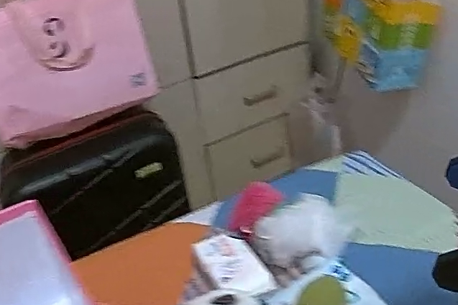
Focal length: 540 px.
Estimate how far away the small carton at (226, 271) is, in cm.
47.0
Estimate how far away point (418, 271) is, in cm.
46.3
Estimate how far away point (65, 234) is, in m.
0.96
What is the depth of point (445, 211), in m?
0.53
